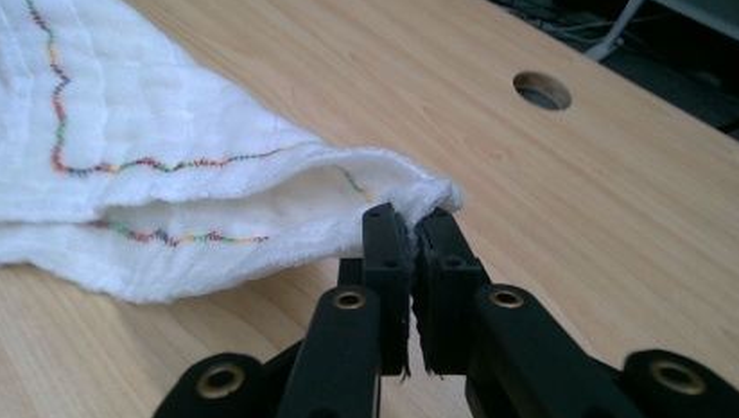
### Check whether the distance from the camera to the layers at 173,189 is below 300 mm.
yes

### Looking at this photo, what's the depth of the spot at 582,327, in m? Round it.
roughly 0.20 m

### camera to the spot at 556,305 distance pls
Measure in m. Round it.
roughly 0.21 m

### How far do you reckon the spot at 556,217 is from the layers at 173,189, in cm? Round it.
roughly 22 cm

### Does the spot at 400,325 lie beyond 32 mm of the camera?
yes

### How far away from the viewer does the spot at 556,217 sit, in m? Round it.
roughly 0.24 m

